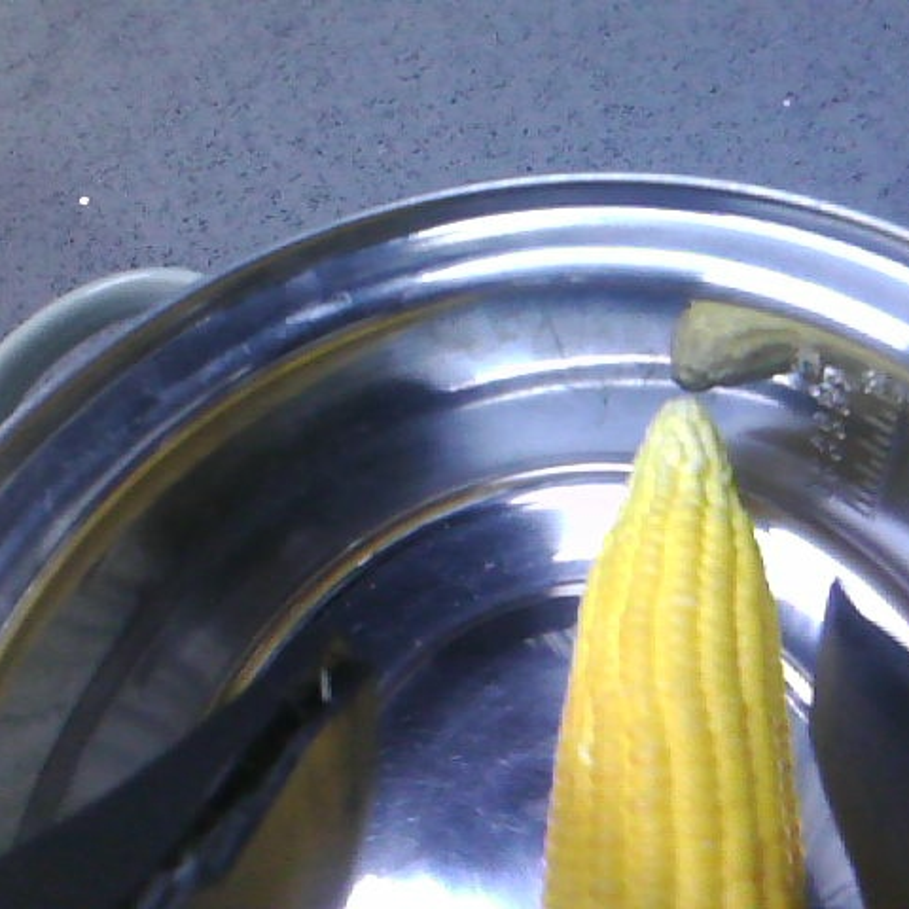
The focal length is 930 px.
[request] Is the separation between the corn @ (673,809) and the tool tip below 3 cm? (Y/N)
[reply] Y
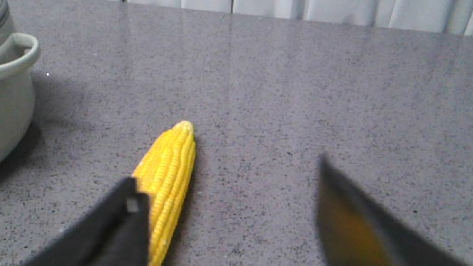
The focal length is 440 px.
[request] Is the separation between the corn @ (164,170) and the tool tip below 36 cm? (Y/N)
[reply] Y
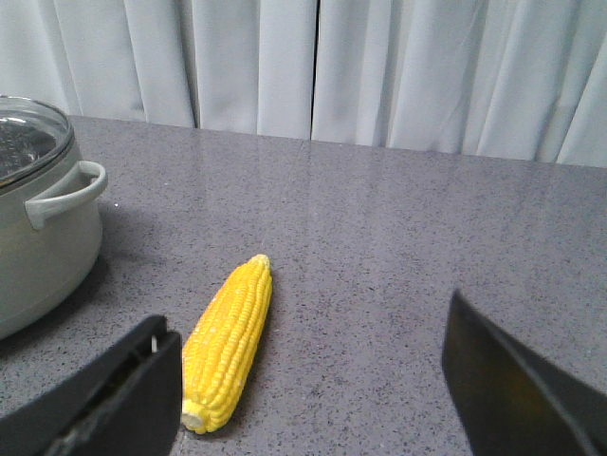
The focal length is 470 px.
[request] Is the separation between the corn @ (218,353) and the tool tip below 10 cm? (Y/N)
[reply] N
